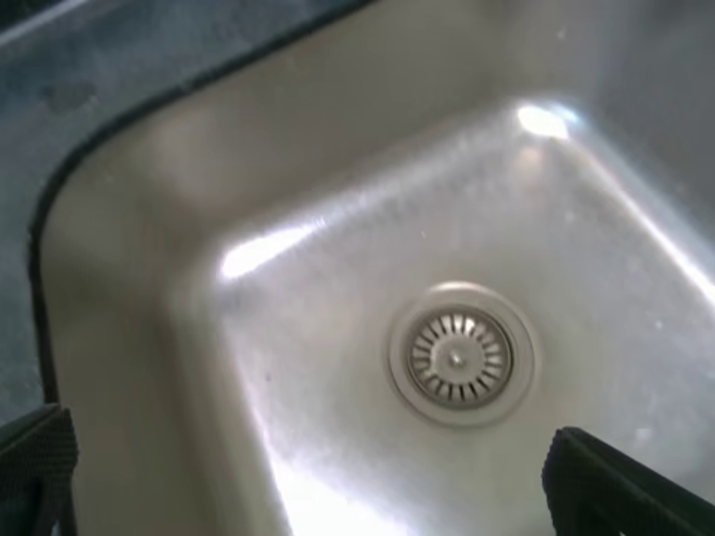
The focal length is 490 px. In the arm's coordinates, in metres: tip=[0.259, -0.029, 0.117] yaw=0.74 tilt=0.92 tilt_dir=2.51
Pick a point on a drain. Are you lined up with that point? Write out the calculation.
Drain: at (462, 356)
Where the gripper would land if it went straight down: (406, 470)
Offset right in the picture ~ 0.045 m
Offset up in the picture ~ 0.083 m
Picture right, in the arm's axes = (cos(yaw), sin(yaw)) = (cos(0.74), sin(0.74)) = (0.738, 0.674)
Picture up, in the arm's axes = (-sin(yaw), cos(yaw)) = (-0.674, 0.738)
Move = offset right * picture right + offset up * picture up = 0.045 * (0.738, 0.674) + 0.083 * (-0.674, 0.738) = (-0.023, 0.092) m
New position = tip + move = (0.259, -0.029) + (-0.023, 0.092) = (0.236, 0.063) m
Length of the move = sqrt((-0.023)**2 + 0.092**2) = 0.095 m
Lined up (within 0.02 m)? 0.095 >= 0.02, so no
